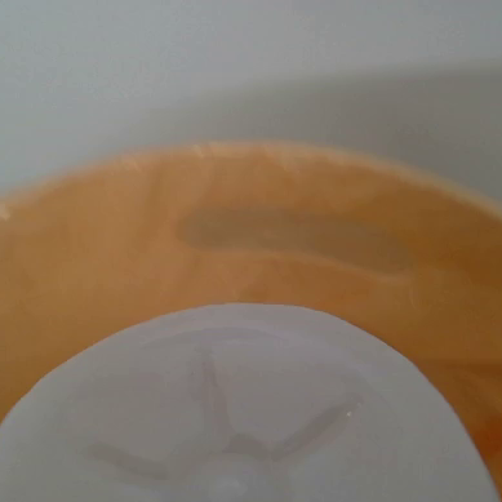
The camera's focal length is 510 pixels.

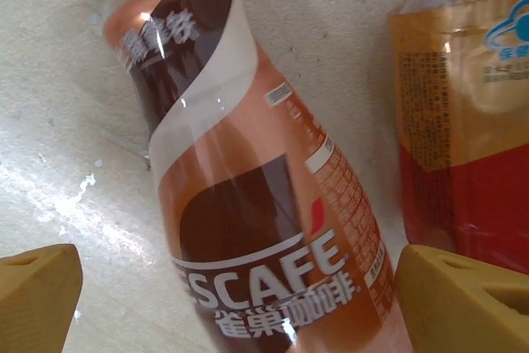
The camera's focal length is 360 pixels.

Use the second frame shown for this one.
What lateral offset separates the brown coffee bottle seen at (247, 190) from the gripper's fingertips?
0.002m to the right

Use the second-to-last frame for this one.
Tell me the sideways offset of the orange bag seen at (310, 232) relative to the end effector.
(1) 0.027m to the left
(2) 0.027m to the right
2

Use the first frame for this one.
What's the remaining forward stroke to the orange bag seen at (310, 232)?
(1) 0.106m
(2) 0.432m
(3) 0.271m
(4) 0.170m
1

